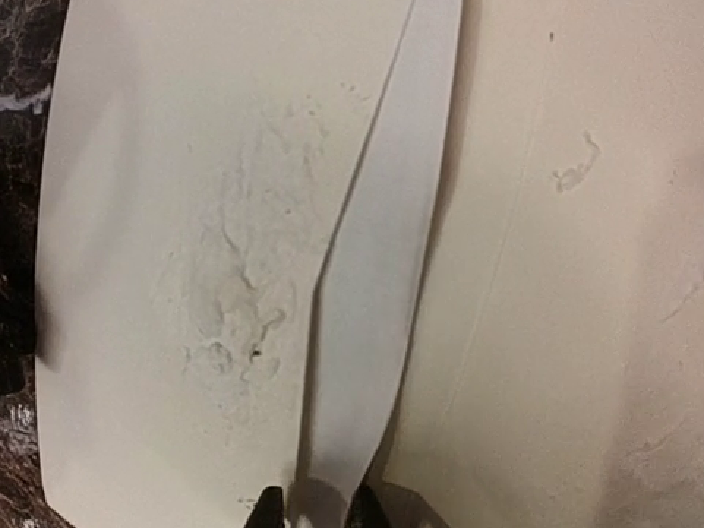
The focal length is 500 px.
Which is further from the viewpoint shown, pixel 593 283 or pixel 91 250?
pixel 91 250

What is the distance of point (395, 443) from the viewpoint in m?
0.09

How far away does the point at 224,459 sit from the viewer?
0.337 feet

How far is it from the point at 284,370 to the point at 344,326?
1.5cm

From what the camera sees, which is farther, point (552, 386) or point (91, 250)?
point (91, 250)

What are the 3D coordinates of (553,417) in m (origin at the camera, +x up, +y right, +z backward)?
(-0.026, 0.035, -0.080)

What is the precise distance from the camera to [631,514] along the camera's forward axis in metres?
0.08

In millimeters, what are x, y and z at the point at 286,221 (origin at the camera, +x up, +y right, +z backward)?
(8, -12, -89)

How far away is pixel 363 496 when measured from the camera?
87mm

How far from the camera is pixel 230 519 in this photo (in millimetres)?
107

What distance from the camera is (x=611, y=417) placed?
0.08 meters

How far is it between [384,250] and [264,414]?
0.136ft

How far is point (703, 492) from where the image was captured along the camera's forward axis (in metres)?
0.07

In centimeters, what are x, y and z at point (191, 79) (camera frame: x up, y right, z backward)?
(3.7, -3.2, -9.2)

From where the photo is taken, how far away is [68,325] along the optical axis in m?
0.12

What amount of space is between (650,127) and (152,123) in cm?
9.3

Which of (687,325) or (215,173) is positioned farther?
(215,173)

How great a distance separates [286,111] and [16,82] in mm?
89

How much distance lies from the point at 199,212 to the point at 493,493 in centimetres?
7.9

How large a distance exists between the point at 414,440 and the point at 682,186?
0.06m

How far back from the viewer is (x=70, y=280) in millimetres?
112
